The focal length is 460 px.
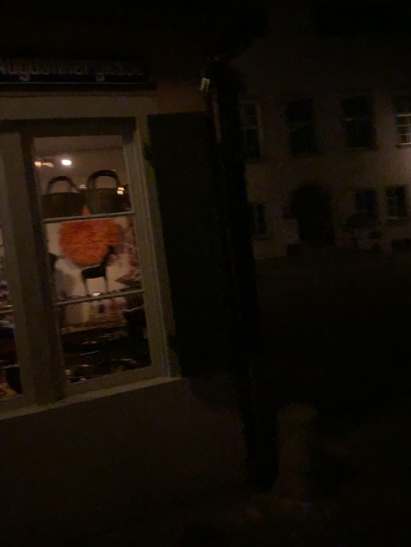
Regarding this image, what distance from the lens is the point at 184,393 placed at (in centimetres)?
271

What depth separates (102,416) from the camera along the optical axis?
256cm

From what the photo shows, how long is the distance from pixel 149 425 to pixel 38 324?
86 centimetres

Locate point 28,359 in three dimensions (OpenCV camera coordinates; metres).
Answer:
(-0.97, 0.50, 2.50)

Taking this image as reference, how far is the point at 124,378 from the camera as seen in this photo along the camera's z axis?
2732 mm

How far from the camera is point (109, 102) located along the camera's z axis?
101 inches

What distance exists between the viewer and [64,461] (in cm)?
249

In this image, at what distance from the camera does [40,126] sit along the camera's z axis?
249 centimetres

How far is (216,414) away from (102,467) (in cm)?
71

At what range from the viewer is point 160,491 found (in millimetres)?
2688

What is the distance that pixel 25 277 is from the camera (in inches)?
98.5

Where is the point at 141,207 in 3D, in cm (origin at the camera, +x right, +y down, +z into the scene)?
(-37, -35, 267)

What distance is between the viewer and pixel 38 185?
2.50 meters

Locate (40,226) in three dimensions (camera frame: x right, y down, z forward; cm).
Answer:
(-90, -23, 250)
